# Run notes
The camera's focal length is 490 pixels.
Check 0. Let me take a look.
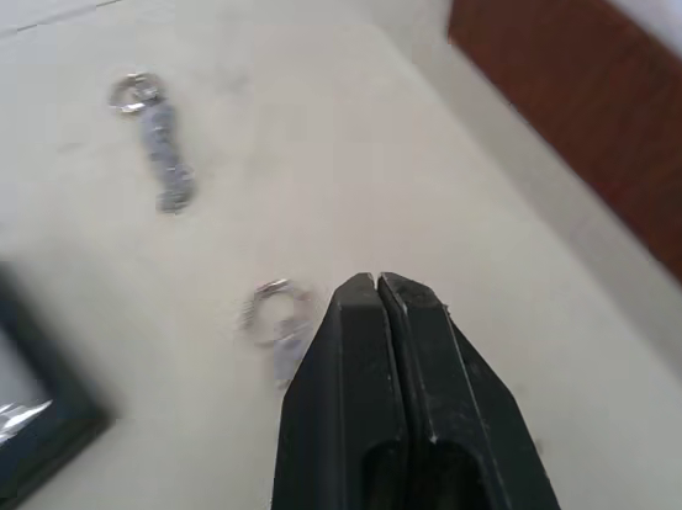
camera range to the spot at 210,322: 144 mm.
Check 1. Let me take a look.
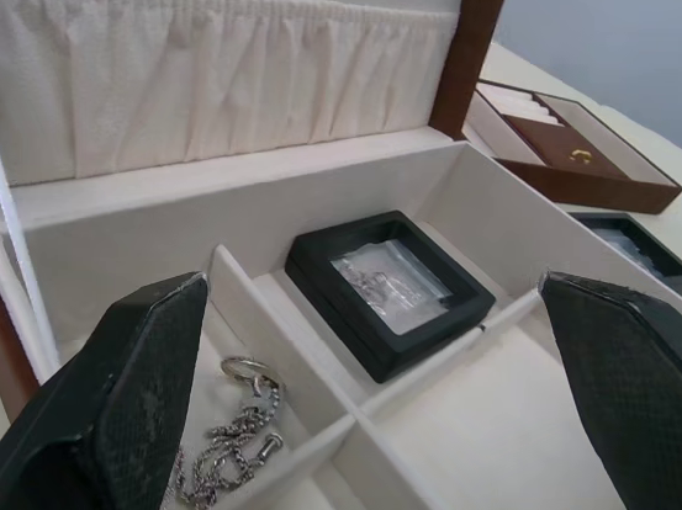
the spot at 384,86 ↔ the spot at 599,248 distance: 123 mm.
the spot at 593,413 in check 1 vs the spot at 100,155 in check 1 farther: The spot at 100,155 in check 1.
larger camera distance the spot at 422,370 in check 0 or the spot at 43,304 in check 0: The spot at 43,304 in check 0.
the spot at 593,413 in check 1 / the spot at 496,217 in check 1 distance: 177 mm.
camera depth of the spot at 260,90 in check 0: 190 mm.
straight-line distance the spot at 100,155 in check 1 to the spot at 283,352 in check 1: 85 mm.
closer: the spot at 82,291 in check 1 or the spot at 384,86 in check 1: The spot at 82,291 in check 1.
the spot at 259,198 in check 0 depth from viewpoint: 165 mm.
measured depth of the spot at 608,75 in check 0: 144 mm.
